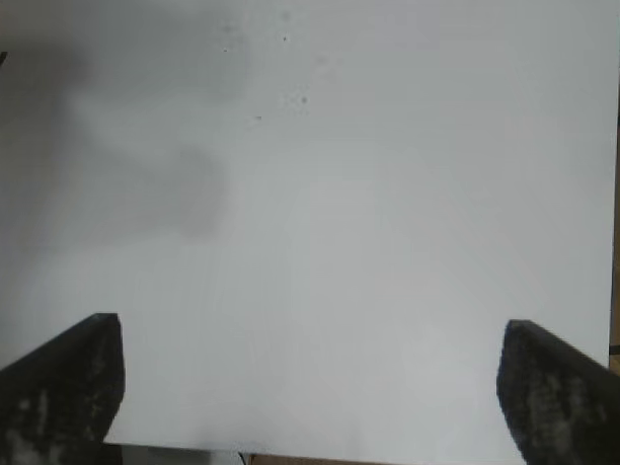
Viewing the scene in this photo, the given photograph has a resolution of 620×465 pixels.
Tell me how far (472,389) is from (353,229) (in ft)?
0.474

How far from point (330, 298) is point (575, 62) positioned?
0.865ft

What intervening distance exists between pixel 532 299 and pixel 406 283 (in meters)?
0.094

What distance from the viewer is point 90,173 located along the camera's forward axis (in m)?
0.383

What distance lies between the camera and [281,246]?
15.16 inches

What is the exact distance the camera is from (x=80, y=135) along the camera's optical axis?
385 millimetres

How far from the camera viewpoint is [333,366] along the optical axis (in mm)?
378

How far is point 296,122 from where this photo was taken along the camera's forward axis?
39.2cm

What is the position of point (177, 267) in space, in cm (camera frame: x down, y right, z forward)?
(2.6, -9.6, 38.1)

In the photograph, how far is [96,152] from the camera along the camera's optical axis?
1.261 feet

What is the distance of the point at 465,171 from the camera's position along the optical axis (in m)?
0.394

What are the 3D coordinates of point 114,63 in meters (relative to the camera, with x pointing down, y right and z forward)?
(-0.127, -0.146, 0.389)

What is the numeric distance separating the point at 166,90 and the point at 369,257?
0.646 feet

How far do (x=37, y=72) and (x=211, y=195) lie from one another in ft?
0.515

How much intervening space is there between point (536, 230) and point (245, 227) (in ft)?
0.717

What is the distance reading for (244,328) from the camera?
0.378 m

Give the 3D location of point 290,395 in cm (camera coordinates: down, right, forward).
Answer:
(11.6, -1.4, 37.5)

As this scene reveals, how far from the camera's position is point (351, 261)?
38.6 cm
